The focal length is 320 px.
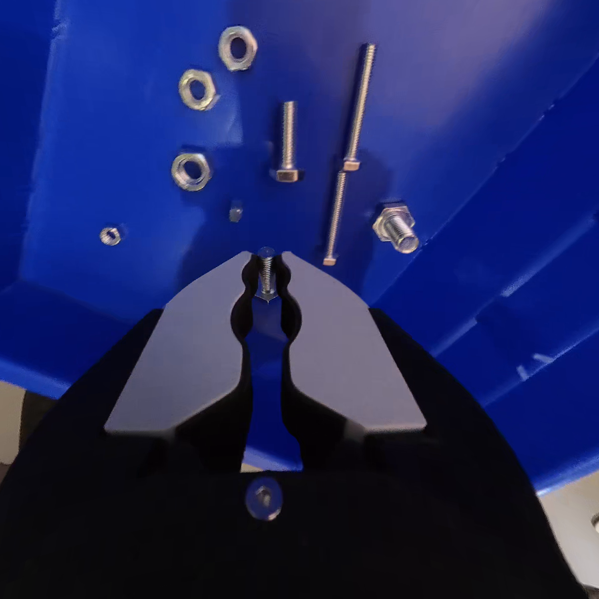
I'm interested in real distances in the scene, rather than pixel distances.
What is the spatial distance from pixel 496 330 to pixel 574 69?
4.06 inches

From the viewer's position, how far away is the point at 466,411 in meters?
0.07

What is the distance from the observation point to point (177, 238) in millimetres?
159

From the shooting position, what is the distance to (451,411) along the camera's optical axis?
0.240 feet

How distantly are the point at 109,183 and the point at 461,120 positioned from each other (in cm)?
15.7

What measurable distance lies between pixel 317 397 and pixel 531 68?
14.6 cm

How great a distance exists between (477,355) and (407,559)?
0.09 m

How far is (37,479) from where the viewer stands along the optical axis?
2.15 inches

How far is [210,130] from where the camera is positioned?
0.425ft

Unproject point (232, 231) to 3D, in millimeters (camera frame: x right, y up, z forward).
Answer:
(-35, 35, 157)

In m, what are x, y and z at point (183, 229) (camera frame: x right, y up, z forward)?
(-0.060, 0.036, 0.156)

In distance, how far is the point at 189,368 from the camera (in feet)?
0.25

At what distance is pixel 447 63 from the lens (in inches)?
4.75

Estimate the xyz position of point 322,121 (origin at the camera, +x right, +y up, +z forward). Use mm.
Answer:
(9, 75, 130)

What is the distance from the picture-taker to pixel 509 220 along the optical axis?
0.13 metres

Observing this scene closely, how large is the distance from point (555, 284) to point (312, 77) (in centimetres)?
11.1

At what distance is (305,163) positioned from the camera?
0.458 feet
